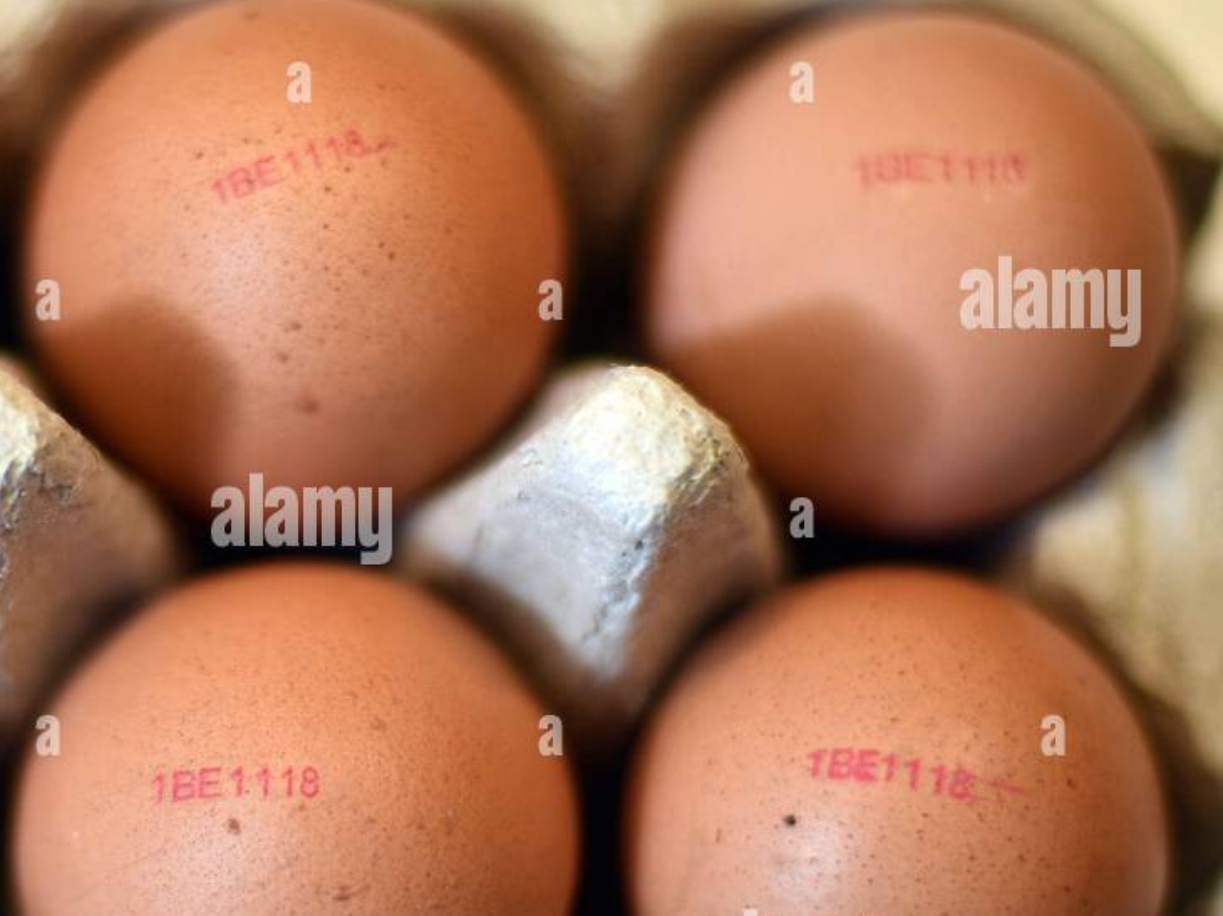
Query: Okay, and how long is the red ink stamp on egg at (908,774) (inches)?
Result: ~0.6 inches
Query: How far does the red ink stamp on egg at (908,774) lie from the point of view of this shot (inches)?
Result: ~7.6 inches
